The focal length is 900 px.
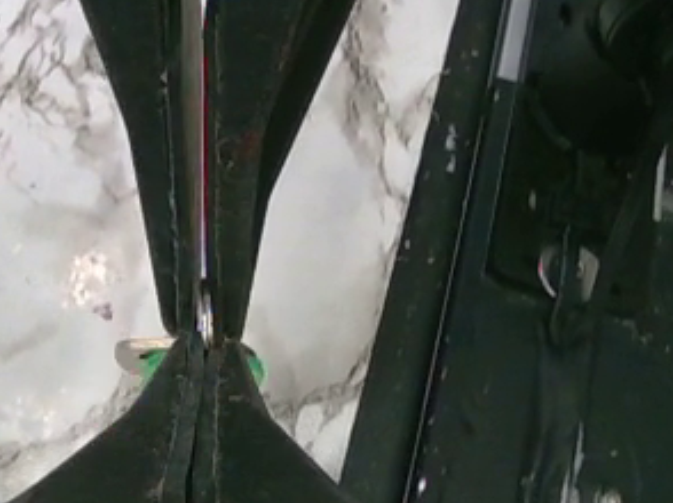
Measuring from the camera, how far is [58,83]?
0.39 meters

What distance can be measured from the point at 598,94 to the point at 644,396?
0.13 meters

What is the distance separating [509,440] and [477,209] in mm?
105

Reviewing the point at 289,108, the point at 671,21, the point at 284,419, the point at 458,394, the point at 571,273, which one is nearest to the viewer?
the point at 289,108

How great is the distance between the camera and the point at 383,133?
421 mm

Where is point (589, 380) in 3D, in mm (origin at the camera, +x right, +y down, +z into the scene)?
(105, 54, 387)

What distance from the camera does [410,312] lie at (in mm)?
387

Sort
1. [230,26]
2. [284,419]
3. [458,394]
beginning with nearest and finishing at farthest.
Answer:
[230,26]
[284,419]
[458,394]

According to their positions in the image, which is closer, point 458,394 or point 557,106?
point 458,394

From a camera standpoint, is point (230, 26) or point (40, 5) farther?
point (40, 5)

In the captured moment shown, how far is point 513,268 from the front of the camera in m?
0.40

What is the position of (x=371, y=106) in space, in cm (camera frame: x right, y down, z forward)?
(1.6, -6.8, 42.6)

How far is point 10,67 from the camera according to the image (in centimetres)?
39.1

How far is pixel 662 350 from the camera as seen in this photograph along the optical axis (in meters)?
0.40

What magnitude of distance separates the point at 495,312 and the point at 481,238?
34 millimetres

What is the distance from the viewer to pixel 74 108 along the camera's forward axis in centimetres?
38.9

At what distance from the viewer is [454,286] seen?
1.303 feet

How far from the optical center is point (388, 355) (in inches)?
14.75

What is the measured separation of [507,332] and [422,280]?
42 millimetres

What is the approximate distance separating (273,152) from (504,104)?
0.30 metres

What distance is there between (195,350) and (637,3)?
9.59 inches

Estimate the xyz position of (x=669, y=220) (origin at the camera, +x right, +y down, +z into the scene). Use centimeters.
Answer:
(15.4, -1.4, 43.4)
